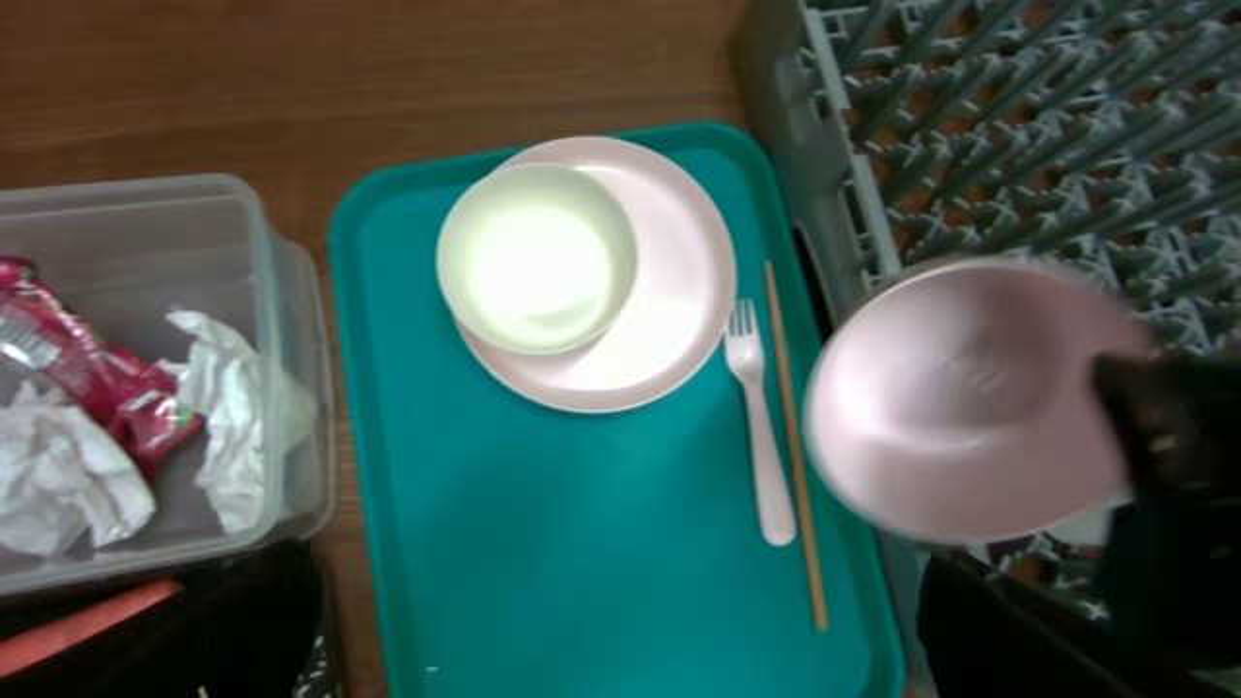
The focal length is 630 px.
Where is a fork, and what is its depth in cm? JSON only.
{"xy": [743, 340], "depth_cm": 42.1}
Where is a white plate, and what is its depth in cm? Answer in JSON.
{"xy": [635, 365], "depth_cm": 41.2}
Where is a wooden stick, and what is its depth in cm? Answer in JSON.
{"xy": [772, 297], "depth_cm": 43.2}
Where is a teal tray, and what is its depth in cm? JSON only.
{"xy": [584, 578], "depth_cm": 38.8}
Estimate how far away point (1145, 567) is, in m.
0.168
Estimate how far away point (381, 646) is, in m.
0.373
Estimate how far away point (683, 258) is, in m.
0.429
